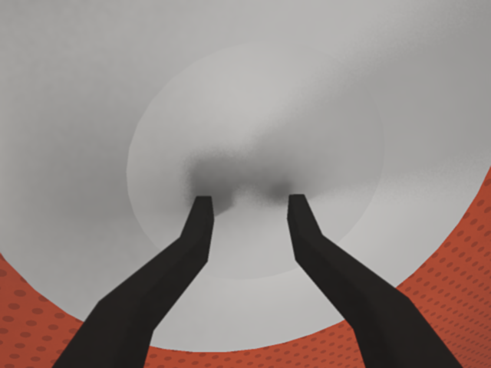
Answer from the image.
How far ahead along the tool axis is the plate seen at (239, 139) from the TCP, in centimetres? 0.9
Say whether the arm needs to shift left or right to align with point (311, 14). right
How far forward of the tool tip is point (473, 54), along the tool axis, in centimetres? 1.7
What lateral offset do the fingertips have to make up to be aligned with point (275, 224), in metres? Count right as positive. 0.013
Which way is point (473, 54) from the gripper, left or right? right
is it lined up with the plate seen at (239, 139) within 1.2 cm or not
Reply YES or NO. NO
